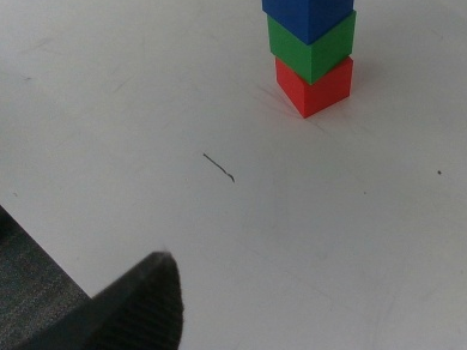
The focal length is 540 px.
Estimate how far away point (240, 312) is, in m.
0.393
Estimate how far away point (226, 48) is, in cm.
52.0
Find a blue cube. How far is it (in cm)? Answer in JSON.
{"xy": [307, 1], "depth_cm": 36.2}
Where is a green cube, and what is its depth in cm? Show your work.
Location: (311, 59)
Opposite edges: (272, 52), (352, 46)
Span in the image = sqrt((352 - 272)^2 + (52 - 46)^2) = 80 px
Actual span ≈ 6.6 cm
Distance = focal length * actual span / span in the image = 540 * 6.6 / 80 = 44.5 cm
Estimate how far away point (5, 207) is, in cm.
43.1
